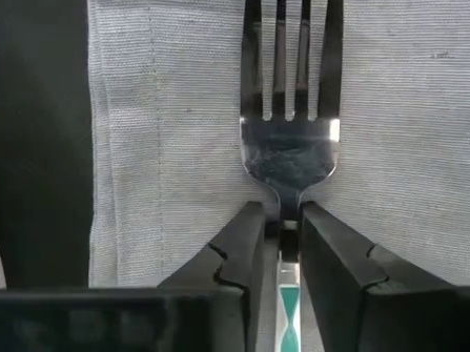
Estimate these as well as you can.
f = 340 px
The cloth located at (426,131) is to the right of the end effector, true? Yes.
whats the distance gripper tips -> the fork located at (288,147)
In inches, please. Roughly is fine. 1 inch.
